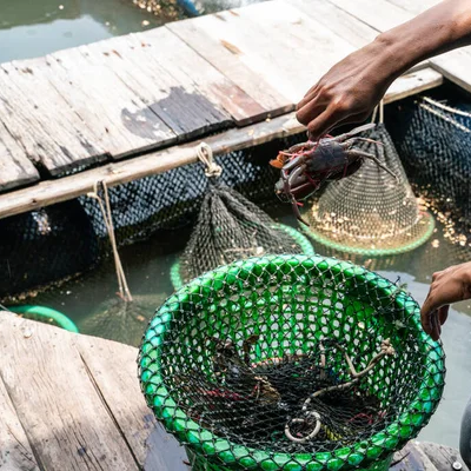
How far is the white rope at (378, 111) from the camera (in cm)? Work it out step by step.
Opposite edges: (381, 100), (380, 124)
Real span ≈ 14.9 cm
Apparent span = √((381 − 380)² + (124 − 100)²) = 24 px
Focal length ≈ 700 px
Distance from the camera = focal length × real span / apparent span = 700 × 14.9 / 24 = 434.6 cm
